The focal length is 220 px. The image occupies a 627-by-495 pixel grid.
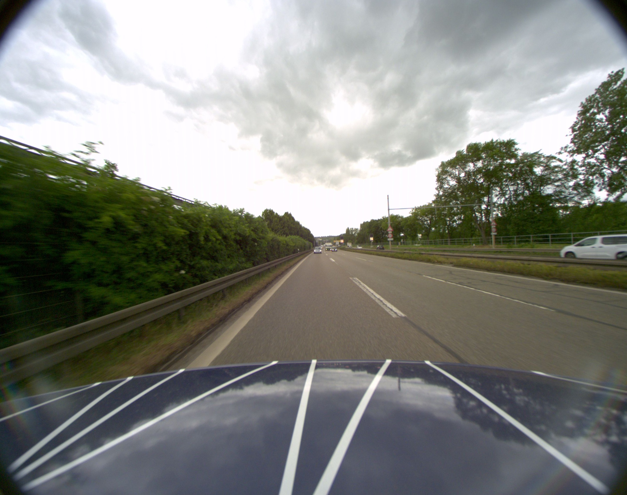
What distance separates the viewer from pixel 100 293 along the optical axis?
3.49 meters

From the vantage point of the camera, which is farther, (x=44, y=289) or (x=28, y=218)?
(x=44, y=289)

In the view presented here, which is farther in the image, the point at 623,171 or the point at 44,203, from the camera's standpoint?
the point at 623,171

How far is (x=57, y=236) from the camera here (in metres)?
2.97

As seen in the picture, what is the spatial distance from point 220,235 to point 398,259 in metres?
18.2

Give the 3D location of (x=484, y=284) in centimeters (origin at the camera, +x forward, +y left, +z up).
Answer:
(820, -633, -128)

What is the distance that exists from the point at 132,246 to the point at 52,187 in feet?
4.63

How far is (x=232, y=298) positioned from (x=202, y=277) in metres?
1.07

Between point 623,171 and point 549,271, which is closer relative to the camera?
point 549,271

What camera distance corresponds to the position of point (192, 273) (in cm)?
607

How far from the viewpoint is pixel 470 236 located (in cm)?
5147

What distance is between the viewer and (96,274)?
3226 mm

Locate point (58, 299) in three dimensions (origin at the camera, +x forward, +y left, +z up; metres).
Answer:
(2.91, 3.38, -0.66)

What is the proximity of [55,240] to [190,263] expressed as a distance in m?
3.12

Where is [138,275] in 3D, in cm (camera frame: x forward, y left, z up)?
(410, 328, -48)

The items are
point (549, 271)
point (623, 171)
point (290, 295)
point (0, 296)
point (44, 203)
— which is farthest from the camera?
point (623, 171)

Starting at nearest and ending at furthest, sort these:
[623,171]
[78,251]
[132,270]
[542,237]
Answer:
[78,251] < [132,270] < [623,171] < [542,237]

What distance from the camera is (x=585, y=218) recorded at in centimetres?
2876

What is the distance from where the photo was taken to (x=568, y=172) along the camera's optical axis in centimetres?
2741

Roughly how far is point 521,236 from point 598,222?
721 cm

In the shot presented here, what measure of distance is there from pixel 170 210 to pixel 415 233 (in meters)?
70.7

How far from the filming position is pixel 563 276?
26.3 feet

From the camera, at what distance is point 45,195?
9.05 ft
